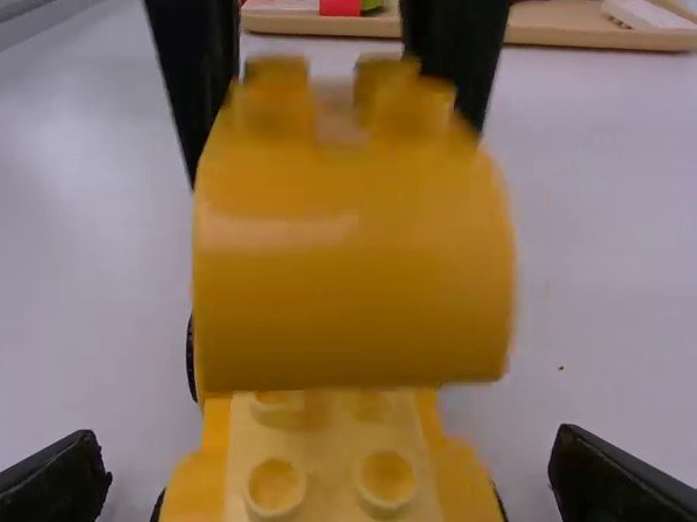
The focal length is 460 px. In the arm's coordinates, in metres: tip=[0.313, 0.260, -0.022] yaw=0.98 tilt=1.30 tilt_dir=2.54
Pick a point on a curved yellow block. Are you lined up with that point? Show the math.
Curved yellow block: at (346, 269)
Going straight down, the gripper lands at: (327, 453)
Error right in the picture ≈ 0.001 m
Error up in the picture ≈ -0.012 m (as if seen from straight overhead; perspective puts the point's pixel above the landing spot)
Picture right, in the arm's axes = (cos(yaw), sin(yaw)) = (cos(0.98), sin(0.98)) = (0.557, 0.830)
Picture up, in the arm's axes = (-sin(yaw), cos(yaw)) = (-0.830, 0.557)
Move = error right × picture right + error up × picture up = 0.001 × (0.557, 0.830) + (-0.012) × (-0.830, 0.557) = (0.011, -0.006) m
Target = tip + move = (0.313, 0.260) + (0.011, -0.006) = (0.324, 0.254) m
Distance to move = √(0.011² + (-0.006)²) = 0.013 m
Lined up (within 0.02 m)? 0.013 < 0.02, so yes
